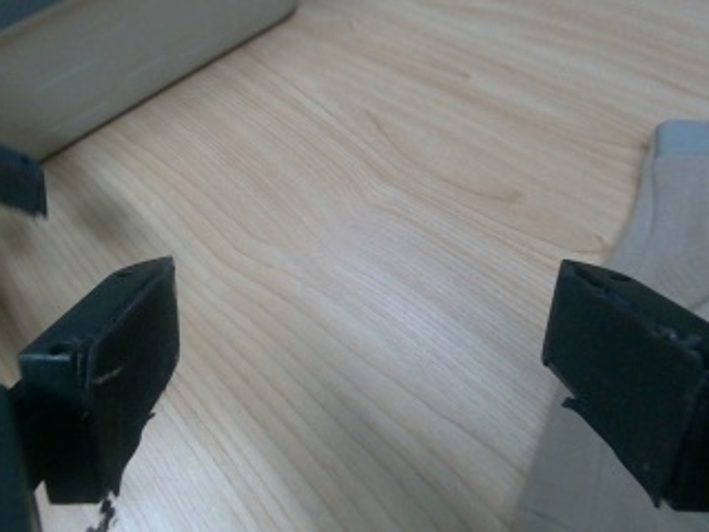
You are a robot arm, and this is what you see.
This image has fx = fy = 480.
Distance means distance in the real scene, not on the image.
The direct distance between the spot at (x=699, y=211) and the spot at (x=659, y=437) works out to 176 mm.
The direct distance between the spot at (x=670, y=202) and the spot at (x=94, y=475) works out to 234 mm.
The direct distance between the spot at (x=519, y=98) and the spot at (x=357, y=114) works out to 87 mm.
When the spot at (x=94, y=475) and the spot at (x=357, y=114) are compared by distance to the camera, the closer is the spot at (x=94, y=475).
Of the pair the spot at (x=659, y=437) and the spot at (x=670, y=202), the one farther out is the spot at (x=670, y=202).
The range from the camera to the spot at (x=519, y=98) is 265 mm.
